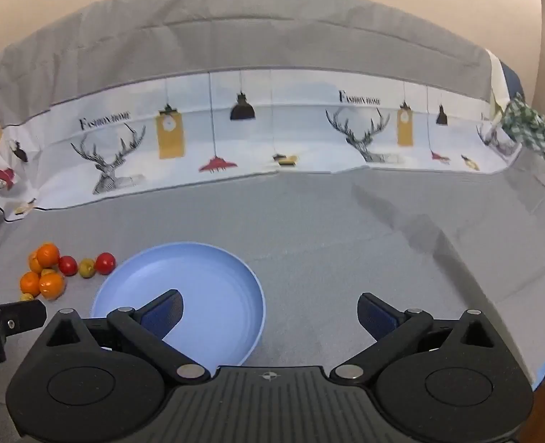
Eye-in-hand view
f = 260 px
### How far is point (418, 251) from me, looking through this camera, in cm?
38.3 cm

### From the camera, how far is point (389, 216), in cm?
43.3 cm

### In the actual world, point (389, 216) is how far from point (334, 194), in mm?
109 mm

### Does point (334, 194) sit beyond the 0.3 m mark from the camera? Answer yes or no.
yes

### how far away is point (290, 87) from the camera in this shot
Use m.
0.573 m

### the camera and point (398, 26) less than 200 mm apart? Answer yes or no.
no

